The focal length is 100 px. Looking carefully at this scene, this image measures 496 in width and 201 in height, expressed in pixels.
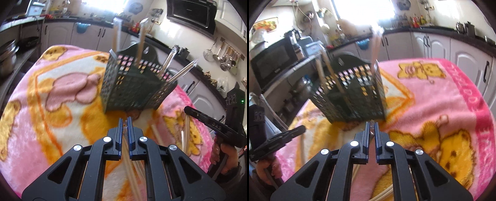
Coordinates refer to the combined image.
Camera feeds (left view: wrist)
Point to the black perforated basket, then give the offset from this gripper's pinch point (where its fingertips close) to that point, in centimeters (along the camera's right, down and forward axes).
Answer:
(131, 86), offset (1.6, -5.8, 5.4)

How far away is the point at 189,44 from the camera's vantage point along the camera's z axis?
38.02 inches

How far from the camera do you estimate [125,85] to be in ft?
0.575

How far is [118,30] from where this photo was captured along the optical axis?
0.552ft

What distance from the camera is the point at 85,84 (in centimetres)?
25.0

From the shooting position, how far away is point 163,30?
49.94 inches

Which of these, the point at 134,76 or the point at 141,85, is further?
the point at 141,85

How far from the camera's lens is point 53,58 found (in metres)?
0.297

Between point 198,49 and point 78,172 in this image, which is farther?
point 198,49

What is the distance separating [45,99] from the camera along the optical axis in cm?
16.8

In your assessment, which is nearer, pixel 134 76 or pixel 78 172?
pixel 78 172

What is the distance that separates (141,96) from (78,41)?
1270mm

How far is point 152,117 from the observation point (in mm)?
259

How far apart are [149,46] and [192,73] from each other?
67.3 cm

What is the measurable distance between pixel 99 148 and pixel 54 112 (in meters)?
0.161

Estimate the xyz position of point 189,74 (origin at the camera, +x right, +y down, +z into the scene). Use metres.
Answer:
(0.564, -0.204, 0.649)

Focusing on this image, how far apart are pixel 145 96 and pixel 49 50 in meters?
0.478

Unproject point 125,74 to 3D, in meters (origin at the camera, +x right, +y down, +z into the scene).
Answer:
(0.003, -0.040, 0.156)
